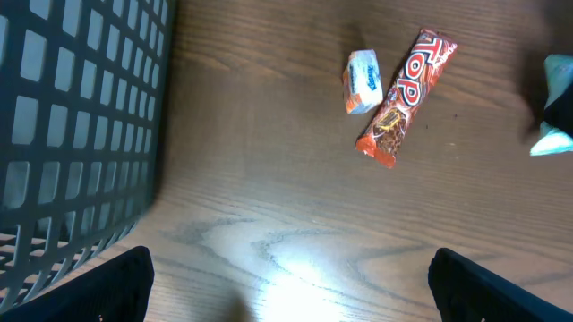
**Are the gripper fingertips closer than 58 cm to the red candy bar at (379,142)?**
Yes

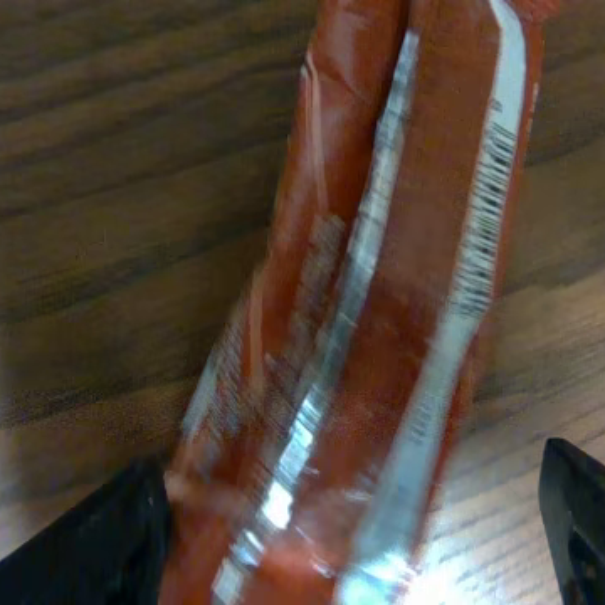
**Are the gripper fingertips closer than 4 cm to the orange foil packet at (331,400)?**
Yes

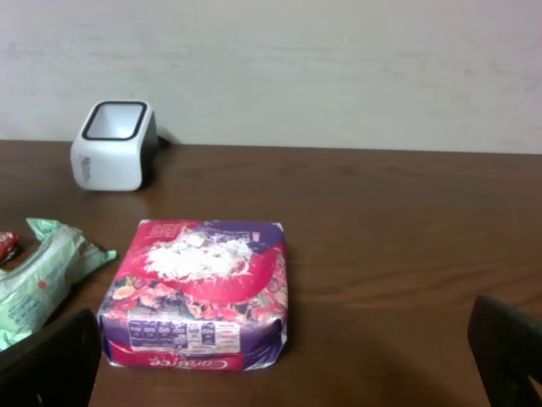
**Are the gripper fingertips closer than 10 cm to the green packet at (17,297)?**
No

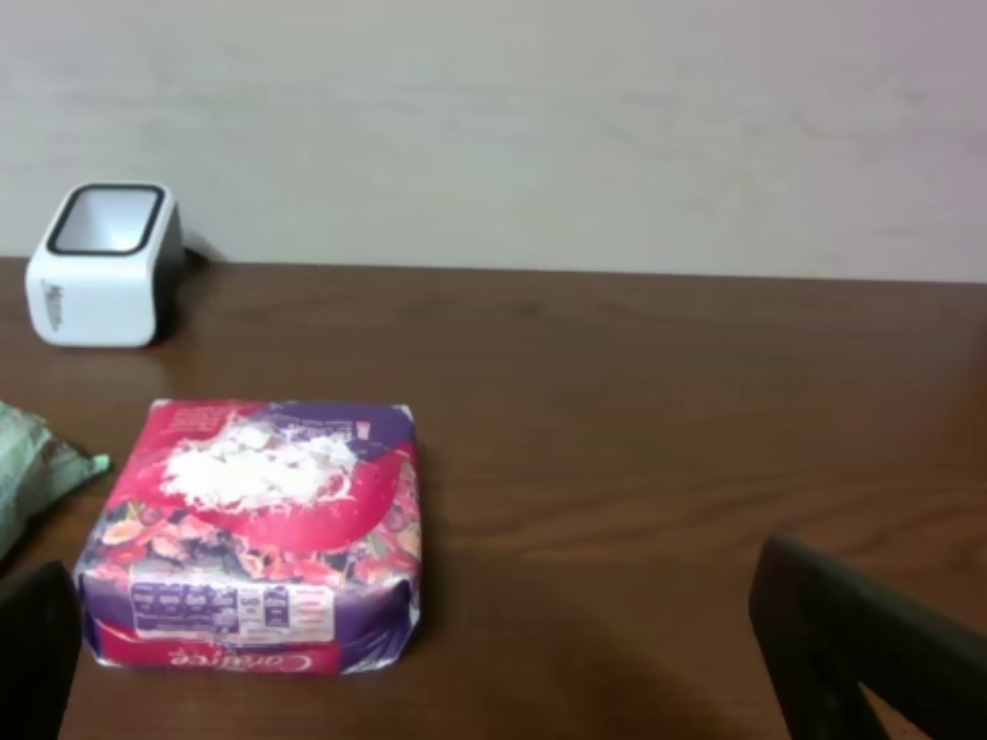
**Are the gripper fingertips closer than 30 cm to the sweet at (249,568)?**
Yes

